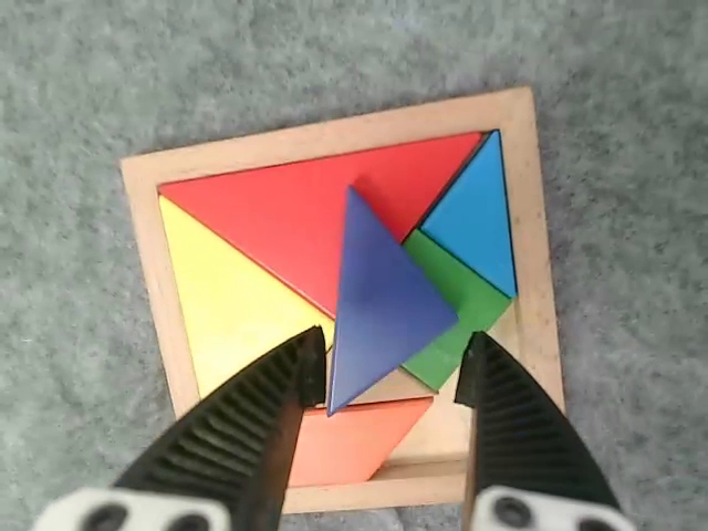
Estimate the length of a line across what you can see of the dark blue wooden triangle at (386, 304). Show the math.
Physical span ≈ 3.5 cm
Edge pixels: (338, 300), (454, 310)
Span in the image = sqrt((454 - 338)^2 + (310 - 300)^2) = 116 px
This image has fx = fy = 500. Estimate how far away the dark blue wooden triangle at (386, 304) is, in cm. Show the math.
Distance from the camera = focal length * physical span / span in the image = 500 * 3.5 / 116 = 15.1 cm
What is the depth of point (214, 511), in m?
0.074
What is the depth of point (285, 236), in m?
0.156
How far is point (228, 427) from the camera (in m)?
0.092
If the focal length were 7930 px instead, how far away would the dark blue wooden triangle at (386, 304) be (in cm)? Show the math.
Distance from the camera = focal length * physical span / span in the image = 7930 * 3.5 / 116 = 239.3 cm
